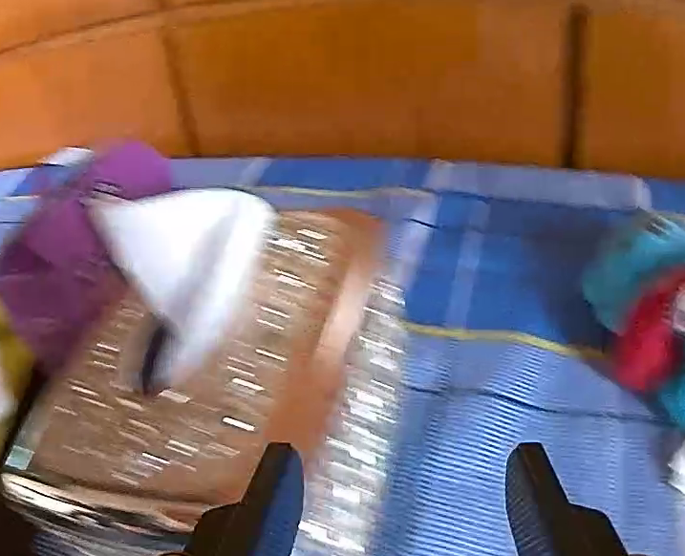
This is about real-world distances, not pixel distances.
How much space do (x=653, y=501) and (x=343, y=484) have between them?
0.16 metres

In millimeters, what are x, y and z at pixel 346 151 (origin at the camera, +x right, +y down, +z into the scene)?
(3, -125, 570)

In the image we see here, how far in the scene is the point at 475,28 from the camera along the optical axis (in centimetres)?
46.0

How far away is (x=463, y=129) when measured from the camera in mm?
520

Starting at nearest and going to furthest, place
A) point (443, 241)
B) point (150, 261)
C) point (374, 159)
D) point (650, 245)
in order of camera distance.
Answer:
1. point (150, 261)
2. point (650, 245)
3. point (443, 241)
4. point (374, 159)

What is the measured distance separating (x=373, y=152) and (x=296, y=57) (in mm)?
119

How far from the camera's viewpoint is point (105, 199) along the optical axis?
10.78 inches

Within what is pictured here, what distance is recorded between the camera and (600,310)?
324 mm

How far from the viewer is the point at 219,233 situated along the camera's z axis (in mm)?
215

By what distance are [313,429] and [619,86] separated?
424 millimetres

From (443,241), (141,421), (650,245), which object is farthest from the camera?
(443,241)

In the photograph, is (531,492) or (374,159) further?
(374,159)

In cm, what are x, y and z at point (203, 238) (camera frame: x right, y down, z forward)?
(-5.3, -1.5, 21.8)

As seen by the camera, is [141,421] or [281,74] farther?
[281,74]

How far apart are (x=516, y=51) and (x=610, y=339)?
0.889 ft

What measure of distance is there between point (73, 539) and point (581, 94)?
489 mm

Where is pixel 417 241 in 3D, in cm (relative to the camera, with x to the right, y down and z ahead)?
(5.3, -2.7, 42.0)

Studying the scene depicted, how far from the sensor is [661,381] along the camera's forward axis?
27.5 centimetres

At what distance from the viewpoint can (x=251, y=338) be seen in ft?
0.67

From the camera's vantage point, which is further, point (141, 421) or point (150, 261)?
point (150, 261)

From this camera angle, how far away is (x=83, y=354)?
0.22 m

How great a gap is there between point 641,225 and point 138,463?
0.958 feet

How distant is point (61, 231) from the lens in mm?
246
